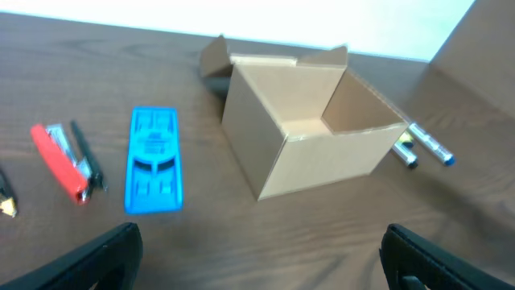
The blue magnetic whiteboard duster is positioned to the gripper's left.
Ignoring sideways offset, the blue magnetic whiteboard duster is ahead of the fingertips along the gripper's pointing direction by 16cm.
